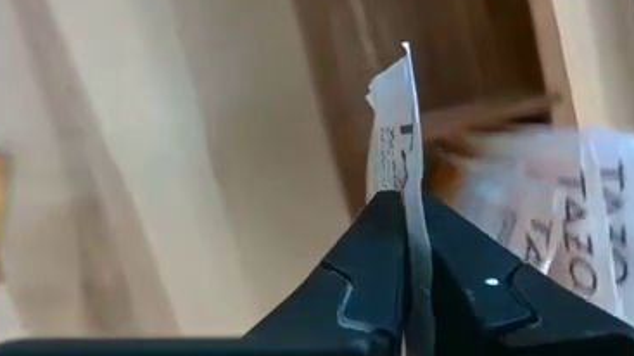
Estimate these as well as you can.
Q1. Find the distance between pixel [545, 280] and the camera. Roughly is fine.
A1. About 7 centimeters

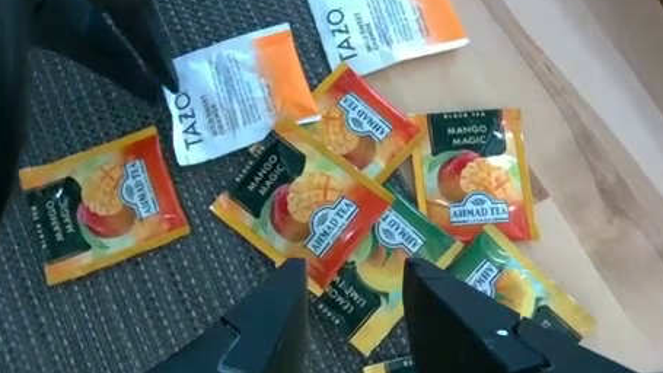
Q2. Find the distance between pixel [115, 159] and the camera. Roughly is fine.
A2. About 26 centimeters

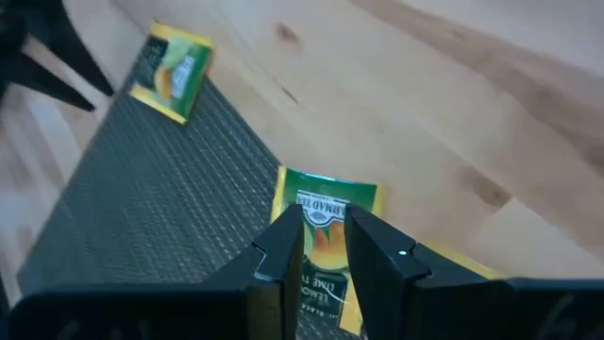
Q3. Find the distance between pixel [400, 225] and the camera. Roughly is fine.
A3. About 15 centimeters

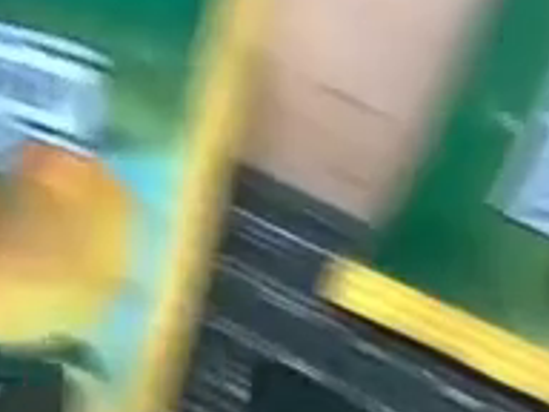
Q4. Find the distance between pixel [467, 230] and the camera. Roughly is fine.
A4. About 10 centimeters

